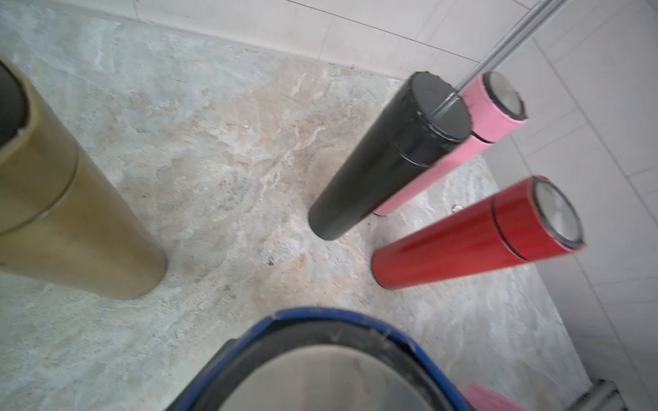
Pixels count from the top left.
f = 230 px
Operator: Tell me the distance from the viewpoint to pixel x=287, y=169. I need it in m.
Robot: 0.367
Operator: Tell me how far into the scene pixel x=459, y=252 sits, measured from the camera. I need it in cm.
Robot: 22.8
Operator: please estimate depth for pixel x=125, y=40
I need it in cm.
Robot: 34.6
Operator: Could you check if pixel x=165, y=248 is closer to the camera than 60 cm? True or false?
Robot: true
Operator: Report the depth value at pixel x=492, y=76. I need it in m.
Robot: 0.226
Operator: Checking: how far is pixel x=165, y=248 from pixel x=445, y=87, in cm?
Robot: 32.1
